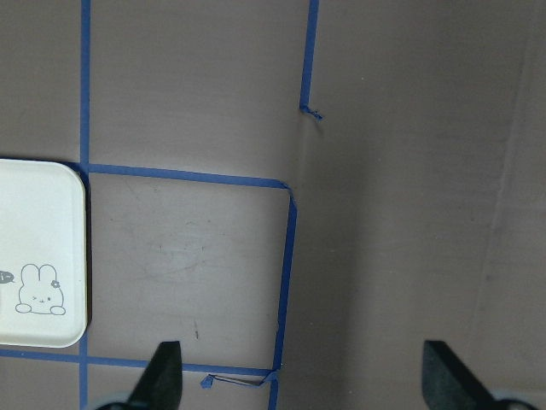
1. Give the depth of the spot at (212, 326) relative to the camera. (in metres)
0.484 m.
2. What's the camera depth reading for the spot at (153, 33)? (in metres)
0.422 m.
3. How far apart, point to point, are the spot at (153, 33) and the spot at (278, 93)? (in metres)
0.146 m.
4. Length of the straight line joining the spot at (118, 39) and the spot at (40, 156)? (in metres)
0.156 m.
